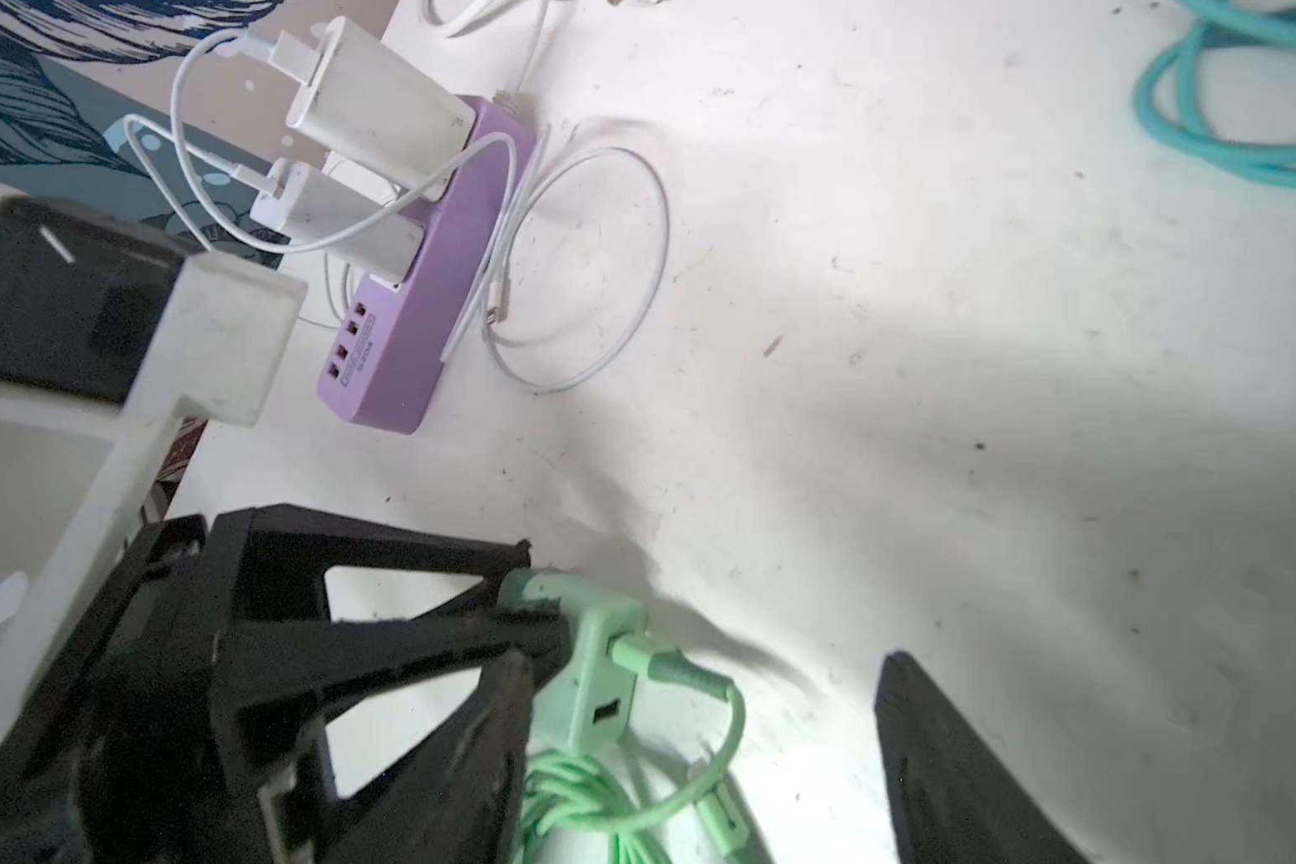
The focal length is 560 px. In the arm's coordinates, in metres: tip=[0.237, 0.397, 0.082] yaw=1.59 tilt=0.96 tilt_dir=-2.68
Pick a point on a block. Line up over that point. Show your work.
Block: pixel (593, 672)
Going straight down, the gripper lands at: (839, 643)
Offset right in the image ≈ -0.065 m
Offset up in the image ≈ -0.008 m
Image right, in the arm's axes = (cos(yaw), sin(yaw)) = (cos(1.59), sin(1.59)) = (-0.019, 1.000)
Image up, in the arm's axes = (-sin(yaw), cos(yaw)) = (-1.000, -0.019)
Move = offset right × image right + offset up × image up = -0.065 × (-0.019, 1.000) + (-0.008) × (-1.000, -0.019) = (0.009, -0.065) m
New position = tip + move = (0.237, 0.397) + (0.009, -0.065) = (0.246, 0.332) m
Distance to move = √(0.009² + (-0.065)²) = 0.066 m
Already lined up (within 0.02 m)? 0.066 ≥ 0.02, so no
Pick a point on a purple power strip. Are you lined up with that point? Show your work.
Purple power strip: pixel (428, 274)
Going straight down, the gripper lands at: (839, 643)
Offset right in the image ≈ -0.176 m
Offset up in the image ≈ 0.143 m
Image right, in the arm's axes = (cos(yaw), sin(yaw)) = (cos(1.59), sin(1.59)) = (-0.019, 1.000)
Image up, in the arm's axes = (-sin(yaw), cos(yaw)) = (-1.000, -0.019)
Move = offset right × image right + offset up × image up = -0.176 × (-0.019, 1.000) + 0.143 × (-1.000, -0.019) = (-0.140, -0.179) m
New position = tip + move = (0.237, 0.397) + (-0.140, -0.179) = (0.097, 0.218) m
Distance to move = √((-0.140)² + (-0.179)²) = 0.227 m
Lined up (within 0.02 m)? 0.227 ≥ 0.02, so no
